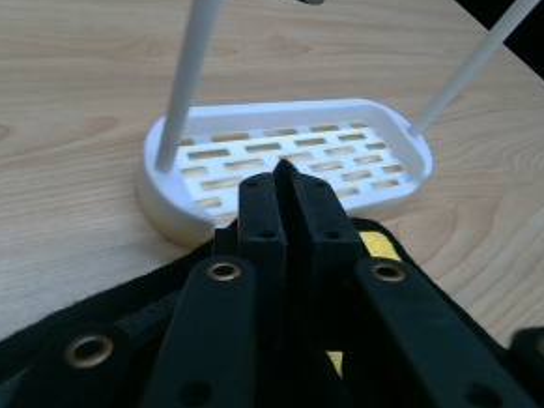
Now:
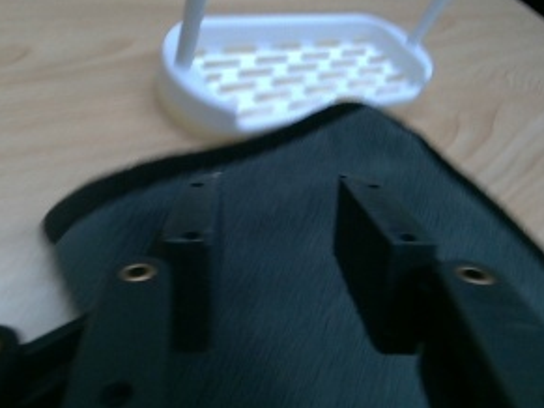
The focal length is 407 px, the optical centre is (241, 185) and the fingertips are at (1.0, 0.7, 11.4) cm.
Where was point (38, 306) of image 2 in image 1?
out of view
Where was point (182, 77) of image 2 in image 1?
[160, 183]
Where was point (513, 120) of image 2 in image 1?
[515, 213]
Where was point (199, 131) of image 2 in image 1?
[173, 235]
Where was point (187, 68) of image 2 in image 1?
[167, 172]
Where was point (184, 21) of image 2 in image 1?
[168, 117]
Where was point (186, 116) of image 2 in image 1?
[161, 220]
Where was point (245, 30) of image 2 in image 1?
[236, 118]
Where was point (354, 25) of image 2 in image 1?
[354, 109]
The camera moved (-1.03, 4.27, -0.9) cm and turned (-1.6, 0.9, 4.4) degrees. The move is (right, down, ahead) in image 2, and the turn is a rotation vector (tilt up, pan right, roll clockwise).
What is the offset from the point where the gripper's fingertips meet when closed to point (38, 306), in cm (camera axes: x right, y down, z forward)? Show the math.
Same point in image 1: out of view, so can't triangulate
Depth ≈ 12.8 cm
Right of the camera = (x - centre x) · depth / focal length = (38 - 241) · 12.8 / 407 = -6.4 cm
Down from the camera = (y - centre y) · depth / focal length = (306 - 185) · 12.8 / 407 = 3.8 cm
From the fingertips = (right, down, depth) - fingertips = (-6.4, 3.8, 12.8) - (1.0, 0.7, 11.4) = (-7.4, 3.1, 1.4) cm
Between the fingers? no
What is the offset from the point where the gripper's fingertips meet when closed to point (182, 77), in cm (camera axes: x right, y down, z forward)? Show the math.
Same point in image 1: (160, 183)
Lens distortion: small
Corrected for the turn = (160, 183) rotated by (1.6, -0.9, -4.4) degrees = (153, 178)
Parallax in y = 178 - 77 = 101 px
Pixels from centre = 178 - 185 = -7 px
Depth = (focal length · move down - pixels from centre · move ahead) / parallax = (407 · 4.27 - (-7) · (-0.9)) / 101 = (1737.89 - 6.3) / 101 = 1731.59 / 101 = 17.1 cm
Right of the camera = (x - centre x) · depth / focal length = (182 - 241) · 17.1 / 407 = -2.5 cm
Down from the camera = (y - centre y) · depth / focal length = (77 - 185) · 17.1 / 407 = -4.5 cm
From the fingertips = (right, down, depth) - fingertips = (-2.5, -4.5, 17.1) - (1.0, 0.7, 11.4) = (-3.5, -5.2, 5.7) cm
Between the fingers? no
